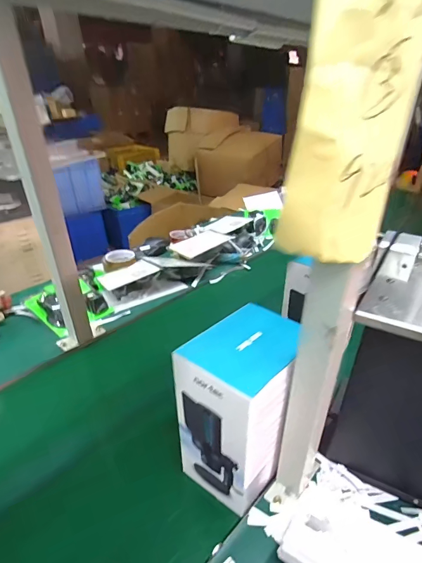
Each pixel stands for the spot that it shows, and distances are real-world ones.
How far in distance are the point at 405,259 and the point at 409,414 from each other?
0.263 m

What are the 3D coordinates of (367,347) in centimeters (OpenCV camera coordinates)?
(25.6, 11.1, 55.3)

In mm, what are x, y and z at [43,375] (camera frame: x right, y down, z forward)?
(-308, 182, 669)

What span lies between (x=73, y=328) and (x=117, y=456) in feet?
0.946

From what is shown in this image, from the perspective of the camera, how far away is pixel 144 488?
24.52 inches

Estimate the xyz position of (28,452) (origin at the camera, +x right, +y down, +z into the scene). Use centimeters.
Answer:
(-31.5, 30.2, 60.6)

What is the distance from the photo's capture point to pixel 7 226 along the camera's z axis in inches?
73.41

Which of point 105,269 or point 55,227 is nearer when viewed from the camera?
point 55,227

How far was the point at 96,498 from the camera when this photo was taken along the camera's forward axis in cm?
60.0

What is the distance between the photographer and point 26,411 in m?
0.635

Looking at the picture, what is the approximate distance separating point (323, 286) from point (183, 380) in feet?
0.652

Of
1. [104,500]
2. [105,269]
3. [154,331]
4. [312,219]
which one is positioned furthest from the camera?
[105,269]

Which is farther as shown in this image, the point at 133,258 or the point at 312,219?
the point at 133,258

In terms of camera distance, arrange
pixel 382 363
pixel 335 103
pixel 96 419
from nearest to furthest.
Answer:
pixel 335 103 → pixel 382 363 → pixel 96 419

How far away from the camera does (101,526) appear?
1.893 ft

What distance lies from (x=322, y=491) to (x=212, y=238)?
90.2cm

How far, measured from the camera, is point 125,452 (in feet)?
2.149

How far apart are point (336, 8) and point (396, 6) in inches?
1.46

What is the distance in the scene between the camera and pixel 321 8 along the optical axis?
0.677 feet

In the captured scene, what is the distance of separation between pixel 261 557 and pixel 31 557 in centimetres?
38.5

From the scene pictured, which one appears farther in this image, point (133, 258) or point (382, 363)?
point (133, 258)

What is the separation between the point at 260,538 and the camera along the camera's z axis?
40.9 cm

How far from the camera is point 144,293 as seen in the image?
39.61 inches
